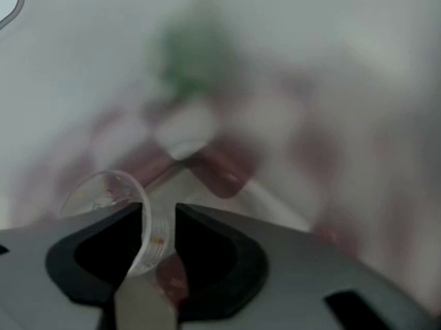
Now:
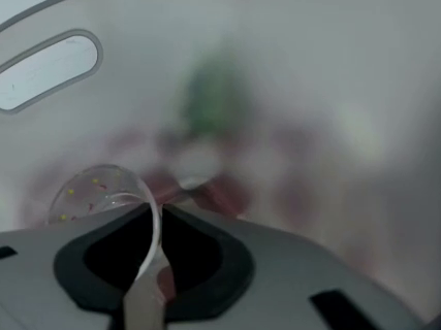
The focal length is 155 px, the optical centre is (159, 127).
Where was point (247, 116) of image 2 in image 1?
[237, 67]
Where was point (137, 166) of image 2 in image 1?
[121, 145]
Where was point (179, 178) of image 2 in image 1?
[169, 148]
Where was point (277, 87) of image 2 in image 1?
[265, 29]
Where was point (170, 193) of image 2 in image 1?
[162, 166]
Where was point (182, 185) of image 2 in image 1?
[173, 155]
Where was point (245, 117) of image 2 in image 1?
[235, 69]
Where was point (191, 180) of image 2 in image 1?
[184, 148]
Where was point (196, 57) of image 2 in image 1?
[167, 13]
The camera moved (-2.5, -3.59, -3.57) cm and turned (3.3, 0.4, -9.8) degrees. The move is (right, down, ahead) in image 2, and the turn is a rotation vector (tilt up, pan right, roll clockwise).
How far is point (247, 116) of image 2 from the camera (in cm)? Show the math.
In image 1: (237, 67)
Lens distortion: too large to triangulate
Estimated depth: about 24.7 cm
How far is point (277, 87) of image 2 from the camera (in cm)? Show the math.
In image 1: (265, 29)
Lens distortion: too large to triangulate
Estimated depth: about 21.9 cm
